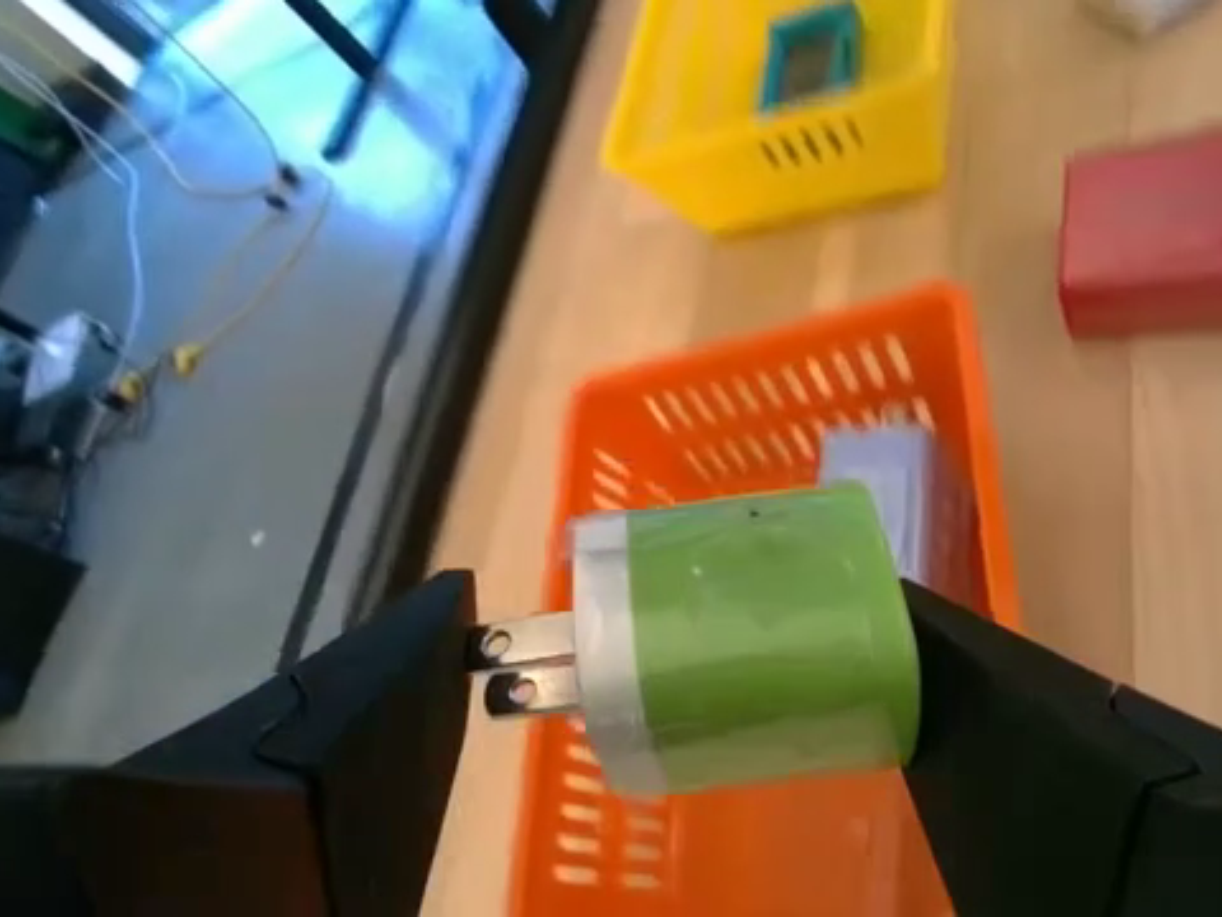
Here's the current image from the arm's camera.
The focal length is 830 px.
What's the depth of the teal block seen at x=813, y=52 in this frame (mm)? 317 mm
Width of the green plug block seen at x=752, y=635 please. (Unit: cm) 3.2 cm
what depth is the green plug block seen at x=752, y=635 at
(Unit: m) 0.085 m
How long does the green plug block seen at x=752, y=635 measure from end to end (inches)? 1.9 in
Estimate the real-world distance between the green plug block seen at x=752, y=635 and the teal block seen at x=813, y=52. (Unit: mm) 301 mm
